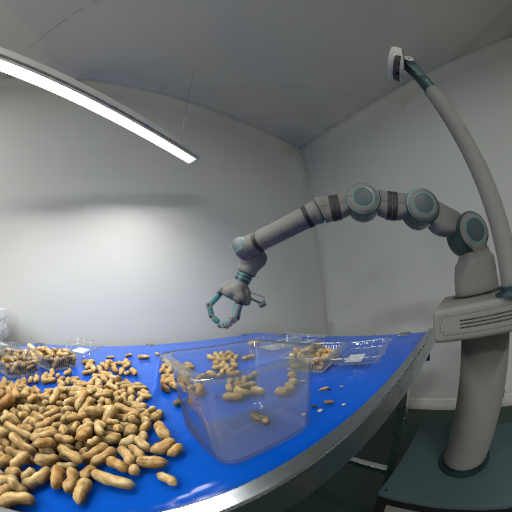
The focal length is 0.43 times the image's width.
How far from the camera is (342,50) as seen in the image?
1.02m

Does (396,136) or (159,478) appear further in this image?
(396,136)

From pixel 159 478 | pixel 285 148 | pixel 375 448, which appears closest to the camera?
pixel 159 478

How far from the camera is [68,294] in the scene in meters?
0.79

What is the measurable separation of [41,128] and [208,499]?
1.77 metres

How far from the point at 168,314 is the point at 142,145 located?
42.28 inches

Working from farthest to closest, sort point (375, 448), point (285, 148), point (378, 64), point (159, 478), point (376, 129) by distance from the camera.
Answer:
1. point (285, 148)
2. point (376, 129)
3. point (378, 64)
4. point (375, 448)
5. point (159, 478)

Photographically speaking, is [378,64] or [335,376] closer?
[335,376]

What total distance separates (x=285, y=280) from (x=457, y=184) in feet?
4.88

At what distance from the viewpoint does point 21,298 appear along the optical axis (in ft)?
2.03

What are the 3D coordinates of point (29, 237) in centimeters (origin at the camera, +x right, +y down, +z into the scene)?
(-114.8, -9.4, 69.6)

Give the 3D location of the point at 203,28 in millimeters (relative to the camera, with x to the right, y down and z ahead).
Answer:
(-335, -1452, 844)

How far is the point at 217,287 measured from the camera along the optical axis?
4.306ft

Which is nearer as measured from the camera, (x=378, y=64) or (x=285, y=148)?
(x=378, y=64)

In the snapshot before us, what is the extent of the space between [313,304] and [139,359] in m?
1.47

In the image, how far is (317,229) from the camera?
2049 mm

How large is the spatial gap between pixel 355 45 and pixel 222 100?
1.17 metres

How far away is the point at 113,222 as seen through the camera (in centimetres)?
101.2

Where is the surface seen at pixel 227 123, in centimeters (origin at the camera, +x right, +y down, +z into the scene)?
(-25.0, -116.1, 168.9)

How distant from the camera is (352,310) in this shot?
5.518 feet

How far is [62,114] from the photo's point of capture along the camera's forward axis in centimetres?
83.9

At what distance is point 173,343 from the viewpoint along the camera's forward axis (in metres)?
1.00

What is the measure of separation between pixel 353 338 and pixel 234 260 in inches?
35.29
